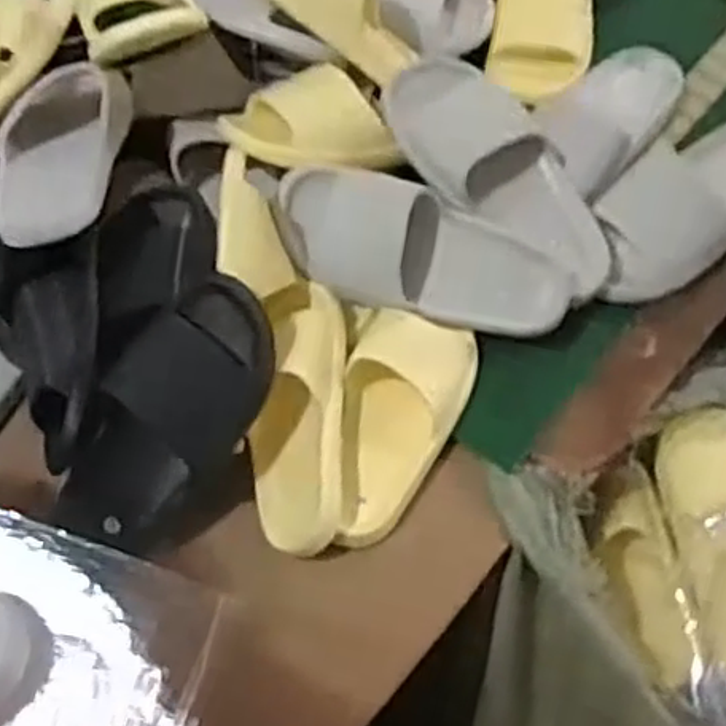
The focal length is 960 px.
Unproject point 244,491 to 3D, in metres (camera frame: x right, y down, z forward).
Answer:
(-0.104, 0.113, 0.824)

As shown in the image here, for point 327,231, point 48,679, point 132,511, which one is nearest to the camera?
point 48,679

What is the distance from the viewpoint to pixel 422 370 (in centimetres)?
86.0

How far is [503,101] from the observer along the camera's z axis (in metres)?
0.947

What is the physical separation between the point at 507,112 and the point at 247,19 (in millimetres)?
254

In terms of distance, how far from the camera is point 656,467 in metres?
0.963

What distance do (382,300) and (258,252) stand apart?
12.1 cm

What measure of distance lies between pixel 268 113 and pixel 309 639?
47.8 cm

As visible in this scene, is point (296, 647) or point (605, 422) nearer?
point (296, 647)

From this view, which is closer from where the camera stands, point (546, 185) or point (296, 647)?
point (296, 647)

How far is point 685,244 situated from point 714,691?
0.424 m

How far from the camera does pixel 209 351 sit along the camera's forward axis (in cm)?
77.9

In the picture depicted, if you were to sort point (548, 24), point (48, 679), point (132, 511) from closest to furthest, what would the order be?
point (48, 679) < point (132, 511) < point (548, 24)

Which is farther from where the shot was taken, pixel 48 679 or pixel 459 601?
pixel 459 601

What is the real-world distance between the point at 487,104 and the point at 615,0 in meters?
0.384

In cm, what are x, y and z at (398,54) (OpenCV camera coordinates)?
(3.3, -29.0, 98.5)

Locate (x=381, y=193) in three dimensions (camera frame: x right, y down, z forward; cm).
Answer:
(1.4, -13.9, 85.1)

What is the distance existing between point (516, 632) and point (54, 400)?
1.534 feet

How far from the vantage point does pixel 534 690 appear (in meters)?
0.947

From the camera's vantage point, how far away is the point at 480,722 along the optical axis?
2.968 feet

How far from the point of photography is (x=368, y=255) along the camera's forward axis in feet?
2.833

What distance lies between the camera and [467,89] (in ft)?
3.122

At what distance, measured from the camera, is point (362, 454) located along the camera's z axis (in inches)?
33.10
